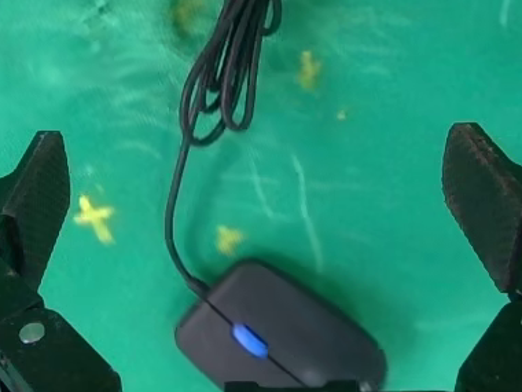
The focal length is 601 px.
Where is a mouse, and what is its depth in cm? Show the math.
Location: (279, 326)
Endpoints: (180, 321), (361, 326)
Apparent span = √((361 − 180)² + (326 − 321)²) = 181 px
True span ≈ 7.8 cm
Depth = focal length × true span ÷ apparent span = 601 × 7.8 ÷ 181 = 25.9 cm
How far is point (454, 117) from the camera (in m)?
0.24
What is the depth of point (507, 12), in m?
0.23
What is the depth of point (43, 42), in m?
0.18
